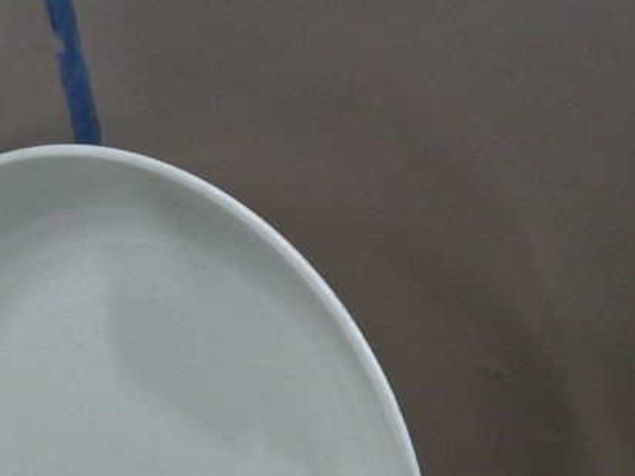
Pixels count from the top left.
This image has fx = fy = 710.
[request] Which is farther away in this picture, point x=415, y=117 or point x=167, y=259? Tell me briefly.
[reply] Depth comparison of point x=415, y=117 and point x=167, y=259: the farther is point x=167, y=259.
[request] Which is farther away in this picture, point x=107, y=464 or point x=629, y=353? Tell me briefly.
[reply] Depth comparison of point x=107, y=464 and point x=629, y=353: the farther is point x=107, y=464.
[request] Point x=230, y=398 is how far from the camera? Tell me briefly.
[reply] Along the camera's viewing axis, point x=230, y=398 is 209 mm out.
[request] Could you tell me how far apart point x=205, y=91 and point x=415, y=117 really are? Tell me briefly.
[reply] Measured in 3D, the distance from point x=205, y=91 to point x=415, y=117 is 63 mm.
